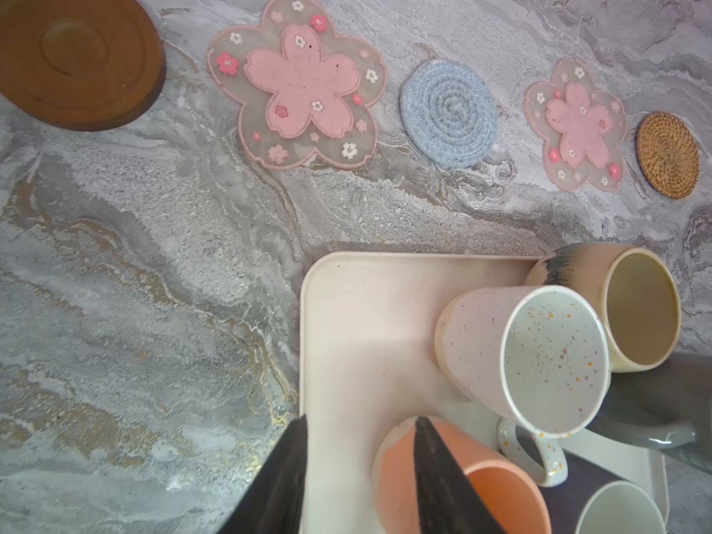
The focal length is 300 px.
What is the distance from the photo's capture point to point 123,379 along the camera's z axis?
0.699ft

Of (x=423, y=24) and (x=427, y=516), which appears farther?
(x=423, y=24)

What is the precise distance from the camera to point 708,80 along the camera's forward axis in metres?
0.422

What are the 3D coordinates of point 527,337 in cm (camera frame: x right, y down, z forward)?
(15.0, 5.7, 26.1)

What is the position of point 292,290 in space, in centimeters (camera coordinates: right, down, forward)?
(-5.2, 1.8, 24.7)

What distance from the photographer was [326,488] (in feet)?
0.779

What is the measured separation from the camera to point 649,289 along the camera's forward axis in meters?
0.241

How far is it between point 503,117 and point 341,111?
0.600 ft

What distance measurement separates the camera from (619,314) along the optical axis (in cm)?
26.5

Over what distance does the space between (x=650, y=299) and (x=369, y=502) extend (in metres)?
0.278

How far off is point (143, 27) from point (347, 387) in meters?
0.305

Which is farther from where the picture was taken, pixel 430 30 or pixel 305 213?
pixel 430 30

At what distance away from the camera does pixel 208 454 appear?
0.222 metres

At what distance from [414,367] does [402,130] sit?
20.8 centimetres

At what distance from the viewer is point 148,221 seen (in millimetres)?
225

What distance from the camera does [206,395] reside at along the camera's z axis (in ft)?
0.738

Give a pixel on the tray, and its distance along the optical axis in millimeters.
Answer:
(353, 324), 254 millimeters

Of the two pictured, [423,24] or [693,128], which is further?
[693,128]

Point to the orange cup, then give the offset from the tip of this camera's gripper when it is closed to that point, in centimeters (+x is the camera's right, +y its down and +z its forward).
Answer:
(392, 476), offset (2.4, 8.5, 11.1)
